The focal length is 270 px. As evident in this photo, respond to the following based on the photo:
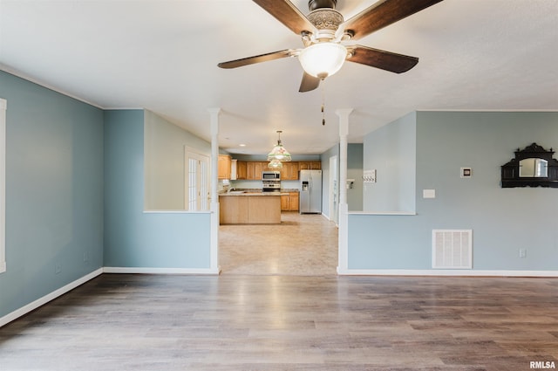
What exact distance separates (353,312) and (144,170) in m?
3.27

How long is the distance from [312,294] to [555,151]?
153 inches

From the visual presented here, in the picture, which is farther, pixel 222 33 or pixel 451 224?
pixel 451 224

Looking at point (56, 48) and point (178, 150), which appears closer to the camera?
point (56, 48)

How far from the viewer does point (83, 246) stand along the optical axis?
3445mm

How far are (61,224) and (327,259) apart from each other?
3702mm

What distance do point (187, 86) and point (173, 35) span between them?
1050 millimetres

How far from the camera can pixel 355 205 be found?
24.4ft

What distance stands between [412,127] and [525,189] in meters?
1.74

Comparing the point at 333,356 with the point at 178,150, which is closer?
the point at 333,356

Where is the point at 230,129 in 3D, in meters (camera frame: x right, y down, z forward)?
(-0.94, -1.08, 5.17)

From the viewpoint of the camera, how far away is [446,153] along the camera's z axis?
12.4 feet

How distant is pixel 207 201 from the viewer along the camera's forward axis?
22.8ft

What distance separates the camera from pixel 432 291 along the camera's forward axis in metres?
3.25

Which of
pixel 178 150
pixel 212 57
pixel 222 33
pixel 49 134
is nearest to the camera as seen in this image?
pixel 222 33

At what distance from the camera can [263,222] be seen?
794 centimetres

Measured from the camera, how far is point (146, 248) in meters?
3.82

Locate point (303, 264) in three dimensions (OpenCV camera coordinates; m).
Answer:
(0.40, 1.25, 4.27)

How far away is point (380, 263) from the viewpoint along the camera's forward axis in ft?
12.5

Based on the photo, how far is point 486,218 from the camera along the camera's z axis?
3754mm

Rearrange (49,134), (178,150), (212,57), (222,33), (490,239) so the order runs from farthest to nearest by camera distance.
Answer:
(178,150) > (490,239) > (49,134) > (212,57) > (222,33)

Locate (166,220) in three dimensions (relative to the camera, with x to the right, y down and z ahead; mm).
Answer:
(-1609, 497, 3812)

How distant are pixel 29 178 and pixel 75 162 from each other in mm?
648
